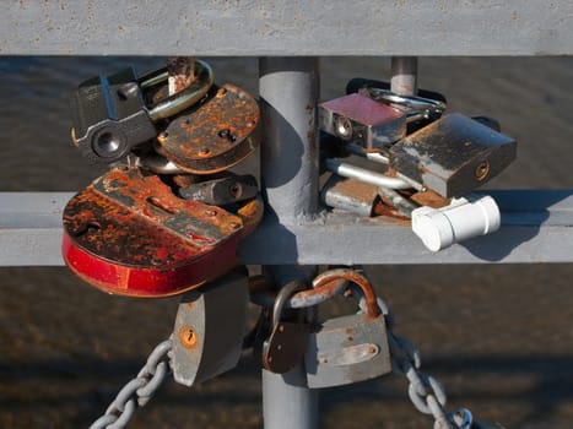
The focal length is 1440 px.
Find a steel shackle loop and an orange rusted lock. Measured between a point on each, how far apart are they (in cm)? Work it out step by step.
Steel shackle loop: pixel (180, 96), depth ≈ 68.8 cm
Orange rusted lock: pixel (149, 237), depth ≈ 67.1 cm
Difference across the image ≈ 6.8 cm
Depth difference = 68.8 - 67.1 = 1.7 cm
Distance = √(difference across the image² + depth difference²) = √(6.8² + 1.7²) = 7.0 cm
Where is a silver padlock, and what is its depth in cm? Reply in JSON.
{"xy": [453, 155], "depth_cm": 67.9}
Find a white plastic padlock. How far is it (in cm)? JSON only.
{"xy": [455, 221], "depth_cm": 68.9}
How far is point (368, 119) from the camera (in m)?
0.685
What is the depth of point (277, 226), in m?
0.717
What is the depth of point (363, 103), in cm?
70.1
